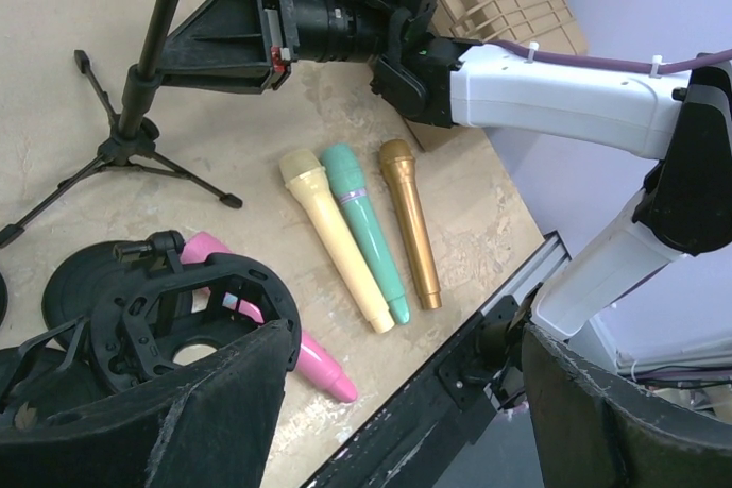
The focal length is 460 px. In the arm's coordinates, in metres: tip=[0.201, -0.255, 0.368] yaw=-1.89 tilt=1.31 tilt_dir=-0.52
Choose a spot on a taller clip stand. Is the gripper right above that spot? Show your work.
Taller clip stand: at (134, 135)
Going straight down, the gripper lands at: (183, 406)
Error right in the image ~ -0.093 m
Error up in the image ~ 0.202 m
Image right, in the arm's axes = (cos(yaw), sin(yaw)) = (cos(-1.89), sin(-1.89)) = (-0.314, -0.949)
Image up, in the arm's axes = (-sin(yaw), cos(yaw)) = (0.949, -0.314)
Move = error right * image right + error up * image up = -0.093 * (-0.314, -0.949) + 0.202 * (0.949, -0.314) = (0.221, 0.025) m
Goal = tip + move = (0.201, -0.255) + (0.221, 0.025) = (0.422, -0.230) m
Length of the move = sqrt(0.221**2 + 0.025**2) = 0.222 m
Lined up (within 0.02 m)? 0.222 >= 0.02, so no
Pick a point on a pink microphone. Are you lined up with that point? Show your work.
Pink microphone: at (316, 365)
Going straight down, the gripper lands at: (183, 406)
Error right in the image ~ 0.110 m
Error up in the image ~ 0.045 m
Image right, in the arm's axes = (cos(yaw), sin(yaw)) = (cos(-1.89), sin(-1.89)) = (-0.314, -0.949)
Image up, in the arm's axes = (-sin(yaw), cos(yaw)) = (0.949, -0.314)
Move = error right * image right + error up * image up = 0.110 * (-0.314, -0.949) + 0.045 * (0.949, -0.314) = (0.008, -0.119) m
Goal = tip + move = (0.201, -0.255) + (0.008, -0.119) = (0.209, -0.374) m
Length of the move = sqrt(0.008**2 + (-0.119)**2) = 0.119 m
Lined up (within 0.02 m)? 0.119 >= 0.02, so no
